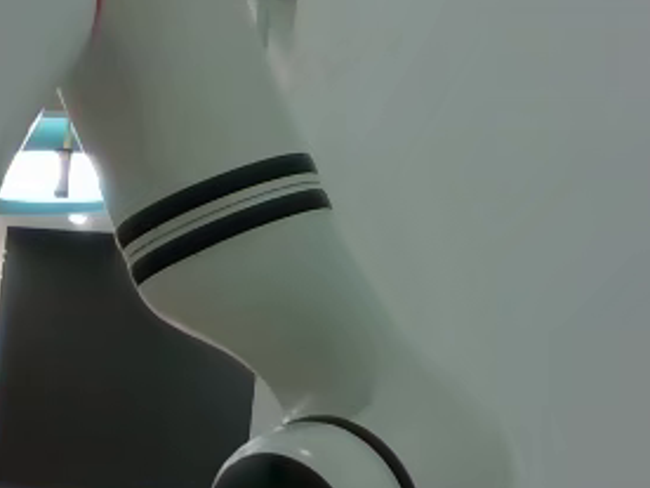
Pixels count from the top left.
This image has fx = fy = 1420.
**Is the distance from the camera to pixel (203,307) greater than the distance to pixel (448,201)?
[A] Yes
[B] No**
[B] No

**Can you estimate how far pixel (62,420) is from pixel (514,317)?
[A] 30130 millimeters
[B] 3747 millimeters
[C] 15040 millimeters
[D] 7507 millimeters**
[B] 3747 millimeters

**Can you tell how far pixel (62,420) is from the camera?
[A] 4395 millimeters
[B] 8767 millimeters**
[A] 4395 millimeters

